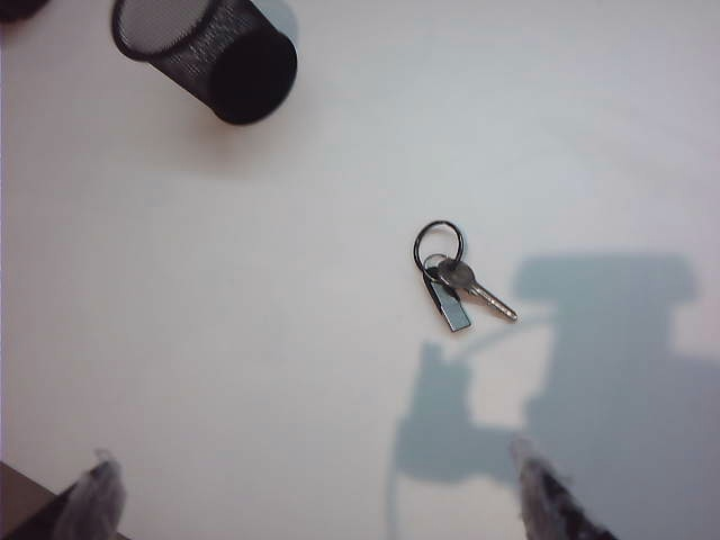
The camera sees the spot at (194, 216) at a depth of 40.5 cm.
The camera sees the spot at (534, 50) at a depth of 32.6 cm.
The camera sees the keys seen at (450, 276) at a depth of 30.8 cm.
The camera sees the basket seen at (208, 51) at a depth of 33.4 cm.
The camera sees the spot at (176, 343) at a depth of 38.4 cm.
